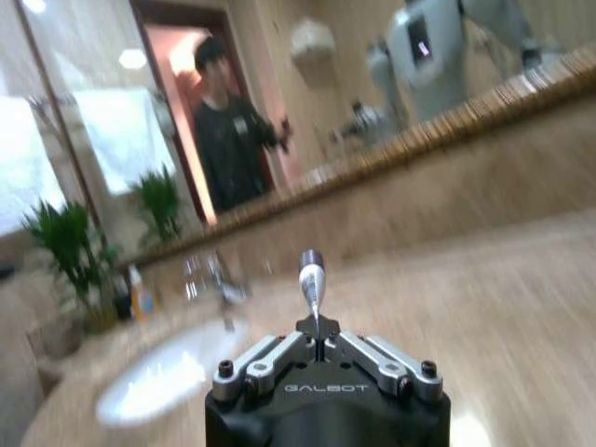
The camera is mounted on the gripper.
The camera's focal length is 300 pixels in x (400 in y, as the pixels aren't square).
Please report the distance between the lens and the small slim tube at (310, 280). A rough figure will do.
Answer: It's 24 cm away.
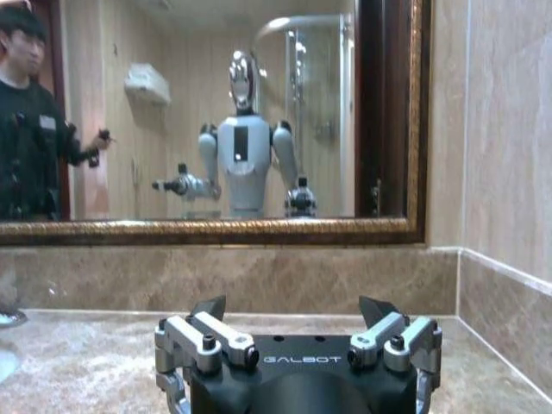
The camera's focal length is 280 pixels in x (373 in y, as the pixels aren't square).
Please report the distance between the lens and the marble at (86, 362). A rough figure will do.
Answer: It's 53 cm away.
